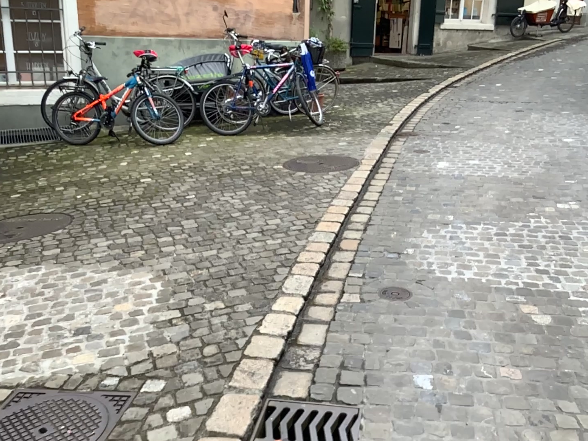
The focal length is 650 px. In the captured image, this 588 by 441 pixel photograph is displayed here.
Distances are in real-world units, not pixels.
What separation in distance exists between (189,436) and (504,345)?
1.45 m

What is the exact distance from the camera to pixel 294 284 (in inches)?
136

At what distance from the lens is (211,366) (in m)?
2.71

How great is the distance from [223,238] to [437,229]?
1398 mm

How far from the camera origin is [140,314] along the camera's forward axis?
3.21 m

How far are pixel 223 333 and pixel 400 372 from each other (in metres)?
0.82

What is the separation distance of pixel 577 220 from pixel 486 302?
5.04 ft

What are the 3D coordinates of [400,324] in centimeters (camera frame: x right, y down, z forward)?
(51, 49, 310)

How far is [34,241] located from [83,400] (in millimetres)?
2090

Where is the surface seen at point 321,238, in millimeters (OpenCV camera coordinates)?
(173, 115, 4128)

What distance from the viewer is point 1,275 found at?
12.6 ft

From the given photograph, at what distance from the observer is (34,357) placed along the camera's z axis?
114 inches

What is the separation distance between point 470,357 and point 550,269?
1.15 meters

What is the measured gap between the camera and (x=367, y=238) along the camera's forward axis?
417cm

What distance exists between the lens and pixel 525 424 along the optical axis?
7.72ft

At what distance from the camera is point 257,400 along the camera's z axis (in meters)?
2.52

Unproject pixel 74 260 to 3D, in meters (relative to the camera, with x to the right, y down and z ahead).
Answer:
(-1.32, 0.24, 4.00)

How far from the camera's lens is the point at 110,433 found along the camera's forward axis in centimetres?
234
